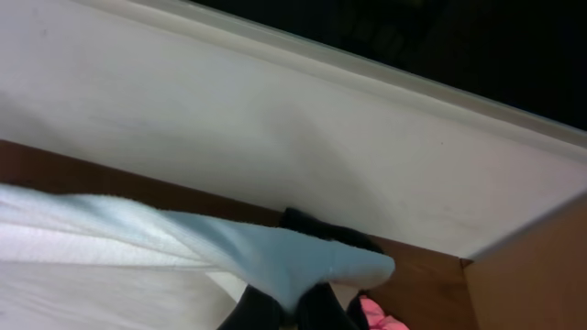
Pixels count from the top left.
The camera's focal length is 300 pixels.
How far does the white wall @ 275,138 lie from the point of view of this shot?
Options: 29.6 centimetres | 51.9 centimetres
51.9 centimetres
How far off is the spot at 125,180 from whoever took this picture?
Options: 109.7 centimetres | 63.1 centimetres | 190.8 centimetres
63.1 centimetres
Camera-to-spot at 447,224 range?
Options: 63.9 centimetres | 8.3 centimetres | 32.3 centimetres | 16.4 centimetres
63.9 centimetres
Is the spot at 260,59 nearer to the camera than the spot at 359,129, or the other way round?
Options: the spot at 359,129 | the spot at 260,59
the spot at 260,59
